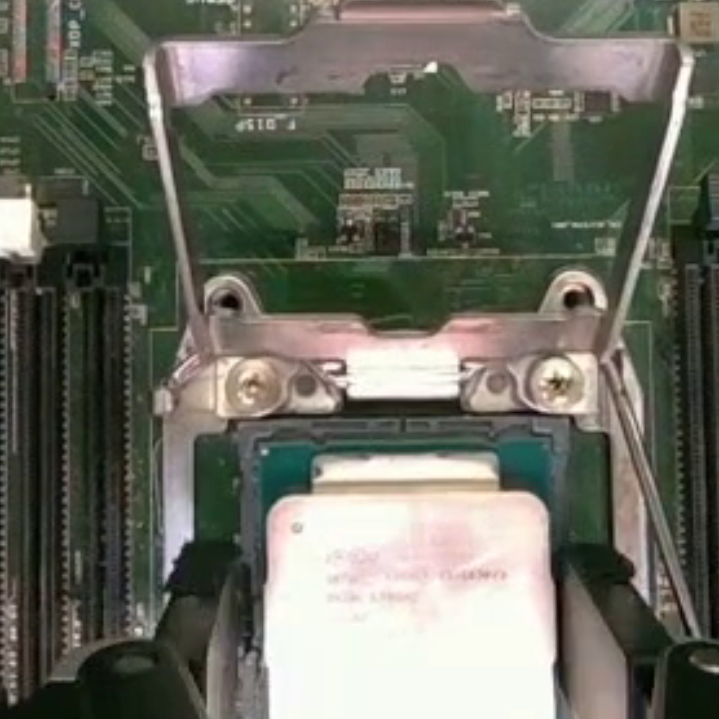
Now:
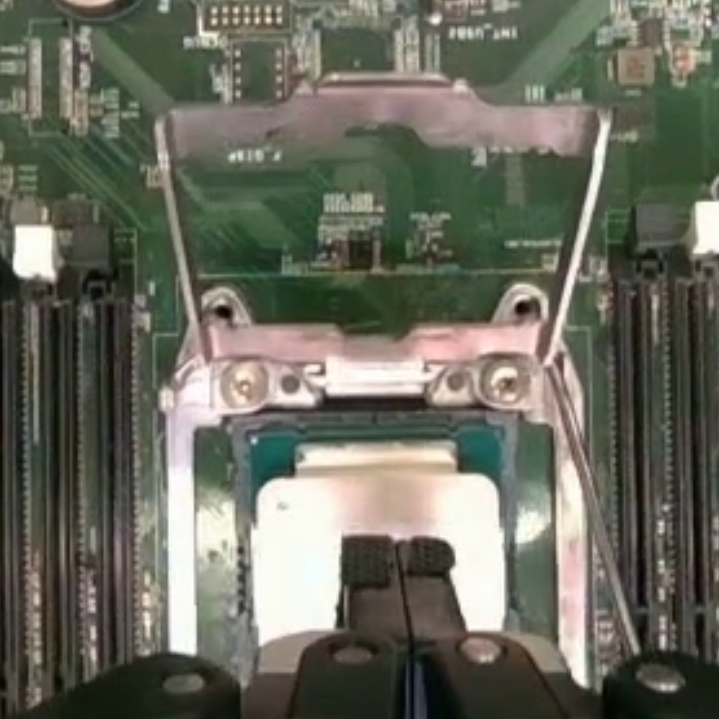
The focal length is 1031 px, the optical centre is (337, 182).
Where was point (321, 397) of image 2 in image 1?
[342, 400]
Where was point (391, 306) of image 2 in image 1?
[422, 296]
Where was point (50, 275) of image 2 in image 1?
[29, 255]
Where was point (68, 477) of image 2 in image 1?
[50, 492]
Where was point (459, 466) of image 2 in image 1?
[501, 483]
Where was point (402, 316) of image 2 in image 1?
[434, 308]
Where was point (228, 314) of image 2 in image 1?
[235, 303]
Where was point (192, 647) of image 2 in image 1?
hidden
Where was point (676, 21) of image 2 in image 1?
out of view
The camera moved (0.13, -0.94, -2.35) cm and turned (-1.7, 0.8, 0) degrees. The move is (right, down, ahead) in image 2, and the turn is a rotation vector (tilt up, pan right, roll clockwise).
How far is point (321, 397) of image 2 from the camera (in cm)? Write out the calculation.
Same point in image 1: (342, 400)
Lens distortion: small
With the camera's turn undone = (342, 400) rotated by (1.7, -0.8, 0) degrees = (328, 368)
Parallax in y = 368 - 397 = -29 px
Pixels from centre = 368 - 182 = 186 px
Depth = (focal length * move down - pixels from centre * move ahead) / parallax = (1031 * (-0.94) - 186 * (-2.35)) / (-29) = (-969.14 - (-437.1)) / (-29) = -532.04 / (-29) = 18.3 cm
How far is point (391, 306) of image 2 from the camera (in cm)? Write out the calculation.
Same point in image 1: (422, 296)
Lens distortion: small
With the camera's turn undone = (422, 296) rotated by (1.7, -0.8, 0) degrees = (407, 265)
Parallax in y = 265 - 306 = -41 px
Pixels from centre = 265 - 182 = 83 px
Depth = (focal length * move down - pixels from centre * move ahead) / parallax = (1031 * (-0.94) - 83 * (-2.35)) / (-41) = (-969.14 - (-195.05)) / (-41) = -774.09 / (-41) = 18.9 cm
